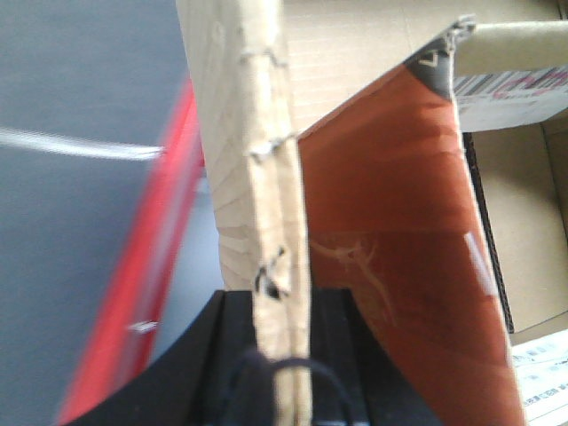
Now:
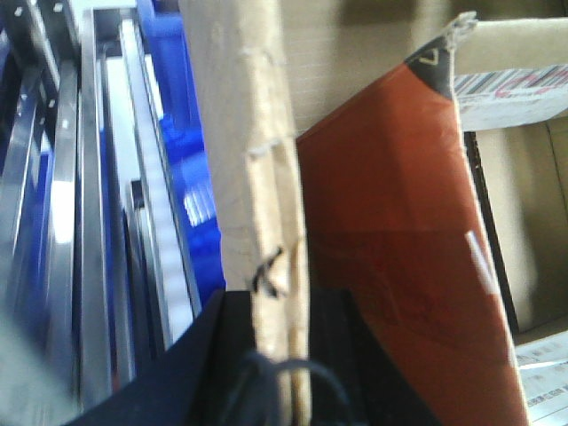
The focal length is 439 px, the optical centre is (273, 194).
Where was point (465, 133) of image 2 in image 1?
[463, 134]
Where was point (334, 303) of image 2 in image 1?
on the gripper
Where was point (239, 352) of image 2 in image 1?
on the gripper
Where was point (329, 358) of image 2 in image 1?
on the gripper
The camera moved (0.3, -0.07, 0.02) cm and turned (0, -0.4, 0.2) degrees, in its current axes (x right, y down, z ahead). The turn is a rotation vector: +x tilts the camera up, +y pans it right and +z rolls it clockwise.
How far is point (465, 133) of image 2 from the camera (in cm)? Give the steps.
In image 1: (463, 134)
Lens distortion: small
With the camera's turn undone = (463, 134) rotated by (0, 0.4, -0.2) degrees = (466, 133)
Shift in x = 466 - 465 = 1 px, too small to triangulate
Estimated depth ~ 30.1 cm
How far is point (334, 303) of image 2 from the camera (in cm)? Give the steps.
In image 1: it moves with the camera, so can't triangulate
Estimated depth ~ 9.7 cm
